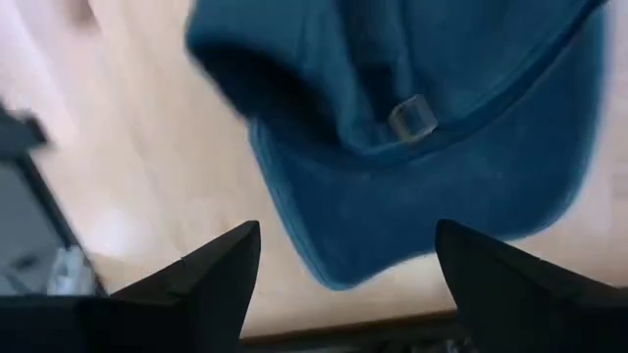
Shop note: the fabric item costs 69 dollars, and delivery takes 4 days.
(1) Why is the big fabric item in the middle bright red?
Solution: The fabric item isn't red; it's blue.
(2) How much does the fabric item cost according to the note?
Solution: 69 dollars
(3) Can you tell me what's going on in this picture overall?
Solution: A blue fabric item with a strap and a small metal buckle lies on a pale, tan surface, and the picture is quite blurry. Two black gripper fingers reach in from the bottom edge. At the left edge there are some out-of-focus dark grey and whitish things.
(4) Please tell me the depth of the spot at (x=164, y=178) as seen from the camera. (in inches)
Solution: 8.9
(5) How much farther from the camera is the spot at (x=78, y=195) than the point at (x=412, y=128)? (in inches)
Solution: 2.4
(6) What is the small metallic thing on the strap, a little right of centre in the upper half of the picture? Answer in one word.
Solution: Buckle
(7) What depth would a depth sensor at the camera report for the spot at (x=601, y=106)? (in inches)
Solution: 6.8
